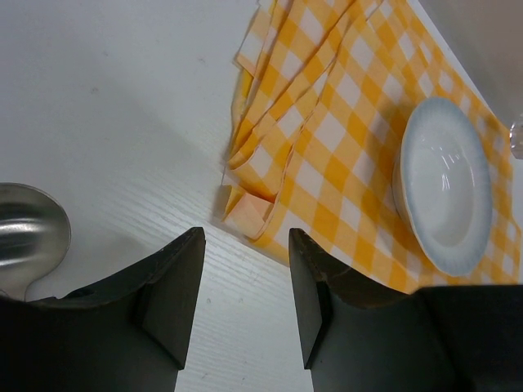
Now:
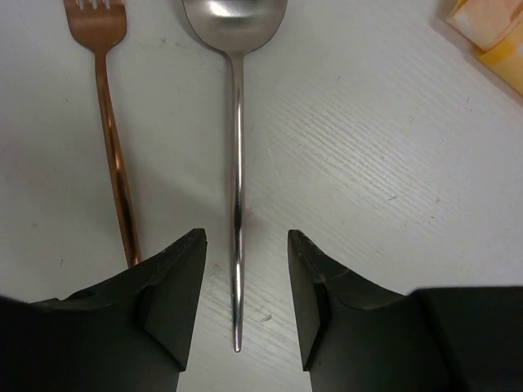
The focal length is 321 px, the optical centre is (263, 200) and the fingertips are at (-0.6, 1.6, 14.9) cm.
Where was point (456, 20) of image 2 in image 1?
[227, 223]
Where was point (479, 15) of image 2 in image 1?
[242, 218]
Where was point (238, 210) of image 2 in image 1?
out of view
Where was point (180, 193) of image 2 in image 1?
out of view
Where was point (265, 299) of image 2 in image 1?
out of view
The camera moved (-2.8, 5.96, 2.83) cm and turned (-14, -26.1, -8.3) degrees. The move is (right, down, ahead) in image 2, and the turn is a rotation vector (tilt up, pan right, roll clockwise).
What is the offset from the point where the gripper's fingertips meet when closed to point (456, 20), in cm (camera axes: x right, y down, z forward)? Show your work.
Same point in image 1: (227, 223)
Lens distortion: small
With the camera's turn undone = (227, 223) rotated by (14, 26.1, 8.3) degrees = (382, 147)
Parallax in y = 147 - 20 = 127 px
Pixels from centre = 147 - 200 = -53 px
Depth = (focal length × move down - pixels from centre × move ahead) / parallax = (321 × 5.96 - (-53) × 2.83) / 127 = (1913.16 - (-149.99)) / 127 = 2063.15 / 127 = 16.2 cm
Right of the camera ≈ 9.9 cm
Down from the camera ≈ -9.2 cm
From the fingertips = (right, down, depth) - fingertips = (9.9, -9.2, 16.2) - (-0.6, 1.6, 14.9) = (10.5, -10.8, 1.3) cm
Is that point where the fingertips would close? no
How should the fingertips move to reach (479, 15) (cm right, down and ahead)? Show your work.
Same point in image 1: (242, 218)
Lens distortion: small
With the camera's turn undone = (242, 218) rotated by (14, 26.1, 8.3) degrees = (400, 144)
Parallax in y = 144 - 15 = 129 px
Pixels from centre = 144 - 200 = -56 px
Depth = (focal length × move down - pixels from centre × move ahead) / parallax = (321 × 5.96 - (-56) × 2.83) / 129 = (1913.16 - (-158.48)) / 129 = 2071.64 / 129 = 16.1 cm
Right of the camera ≈ 11.0 cm
Down from the camera ≈ -9.5 cm
From the fingertips = (right, down, depth) - fingertips = (11.0, -9.5, 16.1) - (-0.6, 1.6, 14.9) = (11.6, -11.1, 1.2) cm
Is that point where the fingertips would close? no
